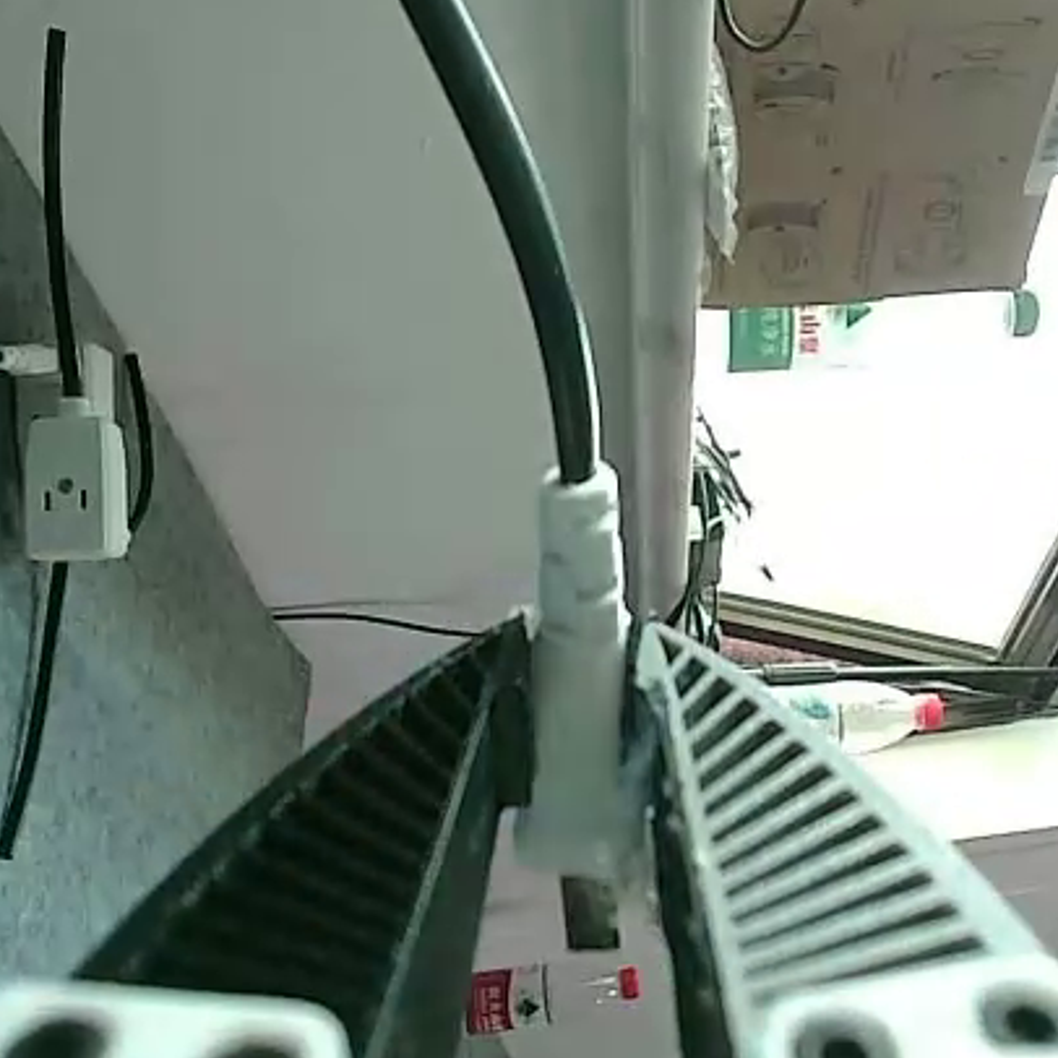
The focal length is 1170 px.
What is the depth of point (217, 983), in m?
0.08
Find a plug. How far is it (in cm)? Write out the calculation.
Location: (76, 449)
Endpoints: (71, 399), (78, 560)
Size in pixels = sqrt((78 - 71)^2 + (560 - 399)^2) = 161 px
Physical size ≈ 5.8 cm
Depth = focal length * physical size / size in pixels = 1170 * 5.8 / 161 = 42.1 cm
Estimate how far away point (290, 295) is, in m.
0.53
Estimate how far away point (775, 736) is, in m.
0.11
